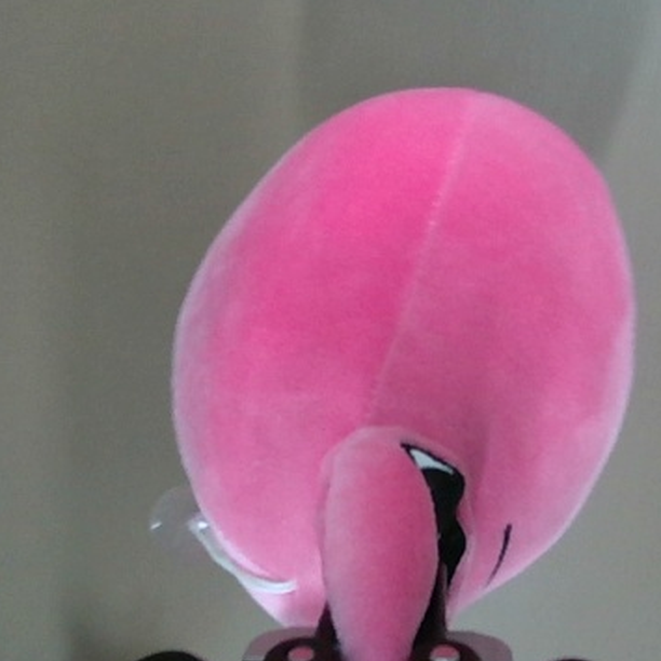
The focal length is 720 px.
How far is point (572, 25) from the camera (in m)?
0.330
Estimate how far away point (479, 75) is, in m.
0.345
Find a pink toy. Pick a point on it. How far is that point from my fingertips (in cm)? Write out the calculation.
Where the fingertips would meet: pixel (390, 634), depth: about 16.4 cm
Pink toy: pixel (406, 315), depth: about 17.7 cm
Ahead = object depth - fingertip depth = 17.7 - 16.4 = 1.3 cm
Right of the fingertips: about 0.3 cm
Down from the fingertips: about -7.4 cm
Total distance = sqrt(ahead^2 + right^2 + down^2) = sqrt(1.3^2 + 0.3^2 + (-7.4)^2) = 7.5 cm
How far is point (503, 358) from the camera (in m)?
0.178
